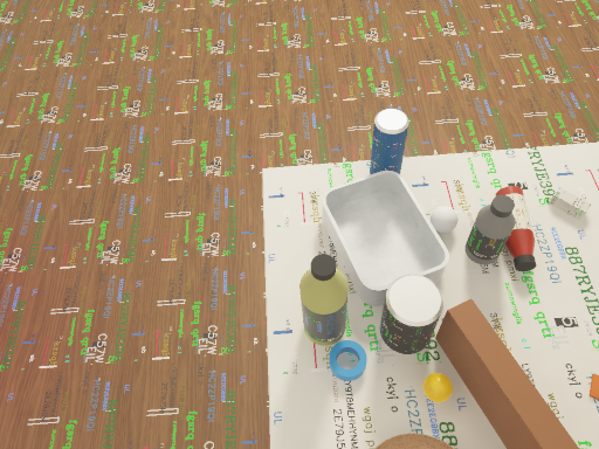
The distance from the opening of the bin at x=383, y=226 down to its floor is 4.7 cm.
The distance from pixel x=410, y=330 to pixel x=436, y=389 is 8.9 cm.
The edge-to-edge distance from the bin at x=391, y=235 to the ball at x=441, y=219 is 1.5 cm.
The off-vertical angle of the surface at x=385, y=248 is 90°.
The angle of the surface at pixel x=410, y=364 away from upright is 90°.
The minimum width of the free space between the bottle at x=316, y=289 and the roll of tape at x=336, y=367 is 0.7 cm.
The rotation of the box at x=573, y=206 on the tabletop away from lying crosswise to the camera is 42°.
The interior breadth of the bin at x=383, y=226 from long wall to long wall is 12.8 cm.
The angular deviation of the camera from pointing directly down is 33°.
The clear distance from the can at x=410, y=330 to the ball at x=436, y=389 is 3.8 cm.
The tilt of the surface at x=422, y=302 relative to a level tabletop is 0°.
